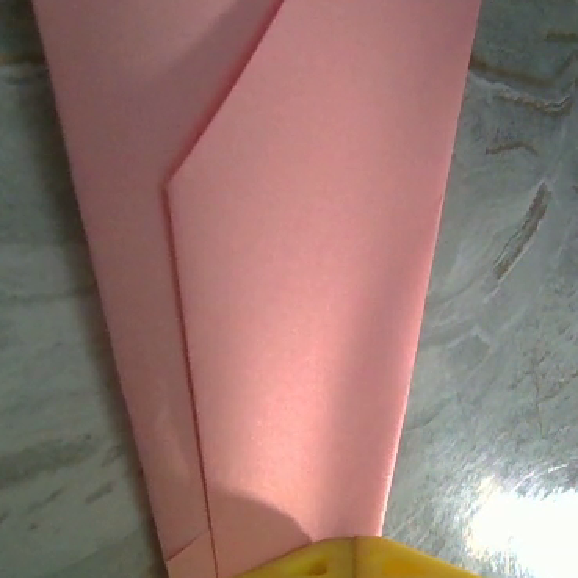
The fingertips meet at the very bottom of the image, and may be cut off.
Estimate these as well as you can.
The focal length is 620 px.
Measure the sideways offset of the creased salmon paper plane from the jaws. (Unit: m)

My estimate is 0.010 meters left.

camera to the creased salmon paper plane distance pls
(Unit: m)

I'd say 0.066 meters.

